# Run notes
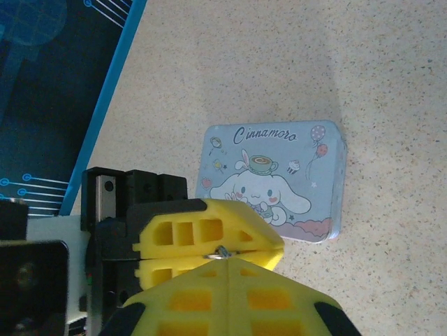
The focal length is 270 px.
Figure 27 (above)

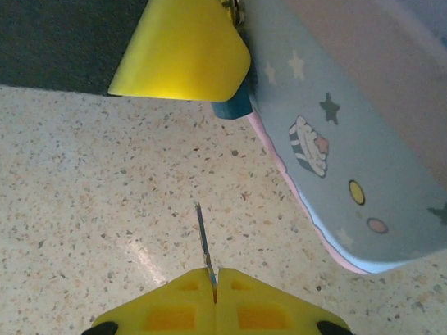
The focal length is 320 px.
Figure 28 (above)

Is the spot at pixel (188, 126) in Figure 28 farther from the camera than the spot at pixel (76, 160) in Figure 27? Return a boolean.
false

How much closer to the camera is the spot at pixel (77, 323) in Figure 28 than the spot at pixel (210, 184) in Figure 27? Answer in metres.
0.183 m

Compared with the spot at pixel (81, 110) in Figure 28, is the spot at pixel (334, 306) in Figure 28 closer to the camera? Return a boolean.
true

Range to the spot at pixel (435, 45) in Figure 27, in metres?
0.313 m

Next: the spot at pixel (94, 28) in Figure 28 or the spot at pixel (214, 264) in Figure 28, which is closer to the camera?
the spot at pixel (94, 28) in Figure 28

